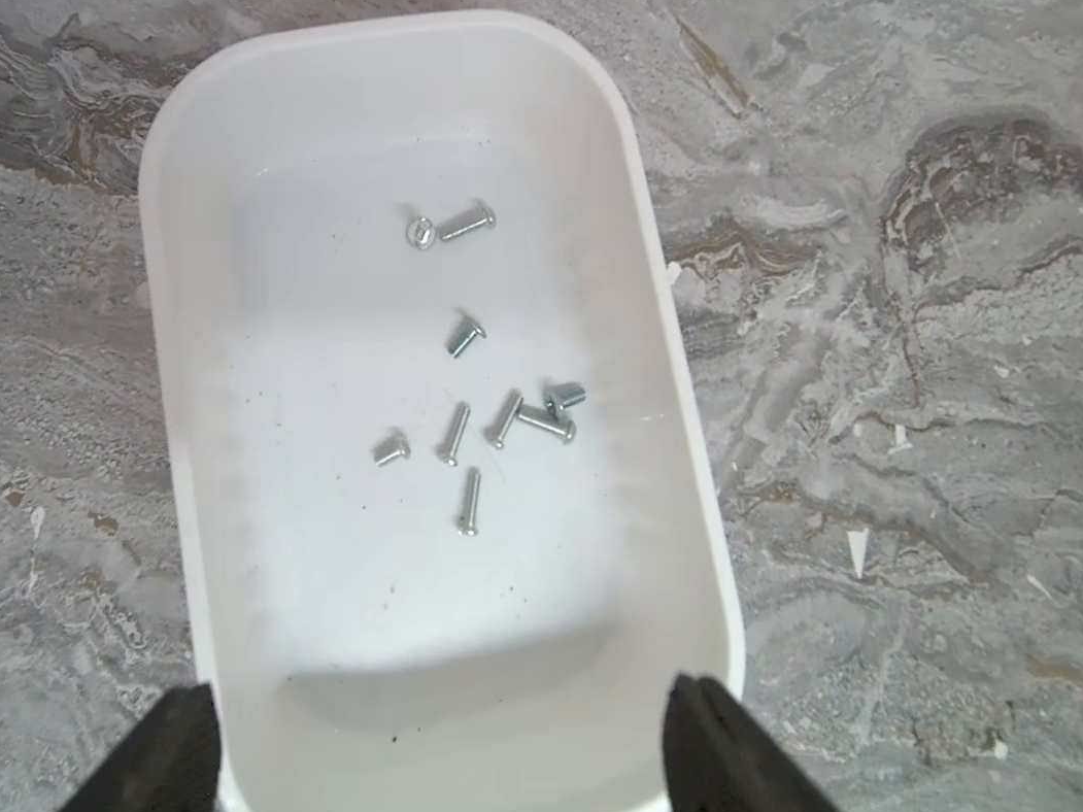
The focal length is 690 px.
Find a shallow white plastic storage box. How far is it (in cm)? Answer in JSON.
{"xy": [441, 674], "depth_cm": 25.8}
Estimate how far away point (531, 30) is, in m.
0.23
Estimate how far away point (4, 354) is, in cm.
26.0
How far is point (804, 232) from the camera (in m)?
0.30
